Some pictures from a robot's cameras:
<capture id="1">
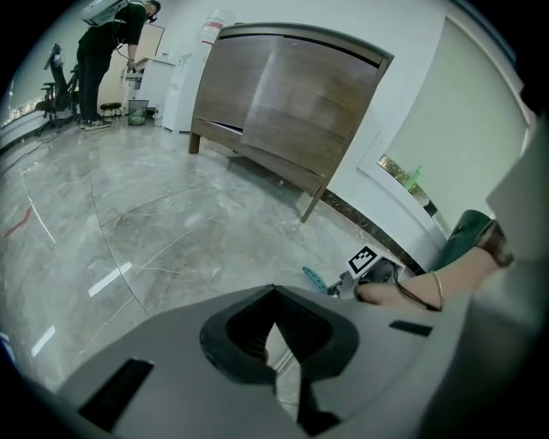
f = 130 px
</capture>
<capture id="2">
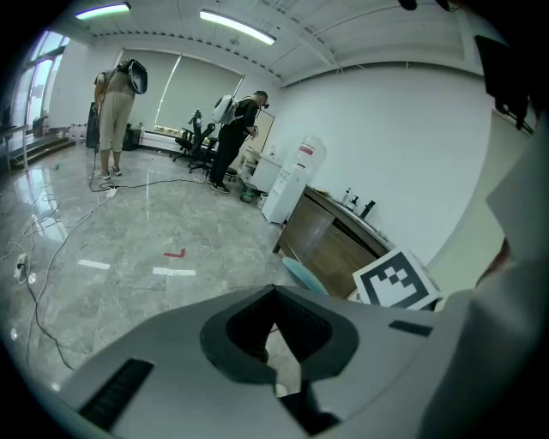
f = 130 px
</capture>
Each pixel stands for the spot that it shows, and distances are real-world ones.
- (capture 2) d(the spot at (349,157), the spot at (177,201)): 2052 mm.
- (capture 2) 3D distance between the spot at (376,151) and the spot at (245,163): 1817 mm.
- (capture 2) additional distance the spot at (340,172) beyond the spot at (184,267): 543 mm.
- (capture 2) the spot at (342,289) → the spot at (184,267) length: 1082 mm.
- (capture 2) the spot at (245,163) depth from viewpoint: 2019 mm.
